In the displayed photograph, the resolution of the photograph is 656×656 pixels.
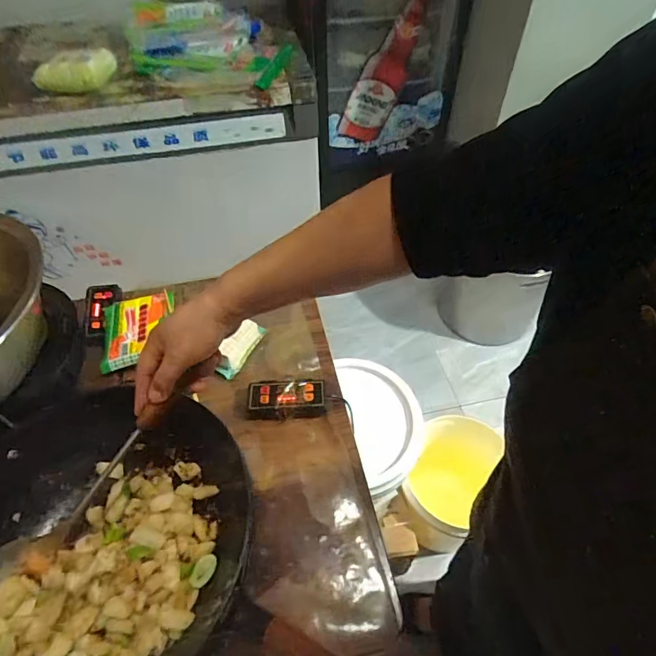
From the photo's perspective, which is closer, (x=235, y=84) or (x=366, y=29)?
(x=235, y=84)

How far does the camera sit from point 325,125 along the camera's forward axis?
178.5 cm

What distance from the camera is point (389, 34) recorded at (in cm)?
166.2

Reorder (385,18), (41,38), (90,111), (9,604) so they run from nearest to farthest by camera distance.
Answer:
(9,604) → (90,111) → (41,38) → (385,18)

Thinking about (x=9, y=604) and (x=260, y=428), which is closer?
(x=9, y=604)

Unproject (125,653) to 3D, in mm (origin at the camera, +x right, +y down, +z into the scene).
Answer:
(-196, 316, 427)

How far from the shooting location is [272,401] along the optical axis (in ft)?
2.344

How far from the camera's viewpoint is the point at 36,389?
0.690 metres

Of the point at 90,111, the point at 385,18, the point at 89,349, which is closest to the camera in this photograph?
the point at 89,349

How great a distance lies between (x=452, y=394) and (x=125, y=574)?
1.348 meters

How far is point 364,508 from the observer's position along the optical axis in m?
0.629

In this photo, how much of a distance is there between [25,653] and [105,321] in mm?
519

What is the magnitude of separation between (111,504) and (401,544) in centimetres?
76.4

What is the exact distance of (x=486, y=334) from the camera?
6.092ft

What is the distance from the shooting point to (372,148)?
76.98 inches

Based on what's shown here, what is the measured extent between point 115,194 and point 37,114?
34.8cm

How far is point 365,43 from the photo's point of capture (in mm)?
1698

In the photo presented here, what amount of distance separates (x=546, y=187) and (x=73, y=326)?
0.761m

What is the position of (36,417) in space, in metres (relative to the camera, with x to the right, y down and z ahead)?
(-0.453, 0.139, 0.686)

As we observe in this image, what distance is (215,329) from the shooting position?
1.497ft

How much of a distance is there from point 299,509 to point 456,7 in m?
1.904

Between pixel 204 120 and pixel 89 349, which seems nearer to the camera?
pixel 89 349

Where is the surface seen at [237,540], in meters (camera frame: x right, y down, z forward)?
(-0.108, 0.254, 0.525)
